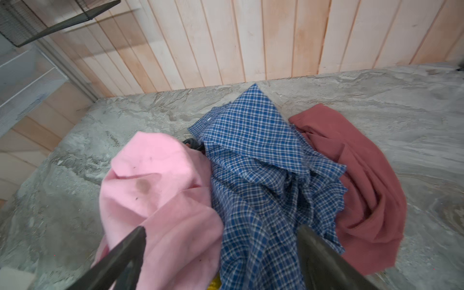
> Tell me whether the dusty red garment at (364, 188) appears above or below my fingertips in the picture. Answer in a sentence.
In the picture, the dusty red garment at (364, 188) is above the fingertips.
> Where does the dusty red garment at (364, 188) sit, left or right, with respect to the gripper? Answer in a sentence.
Aligning the TCP with the dusty red garment at (364, 188) requires a shift to the right.
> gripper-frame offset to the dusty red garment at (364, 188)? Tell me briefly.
Shift 19.0 cm right, 5.8 cm down and 10.1 cm forward.
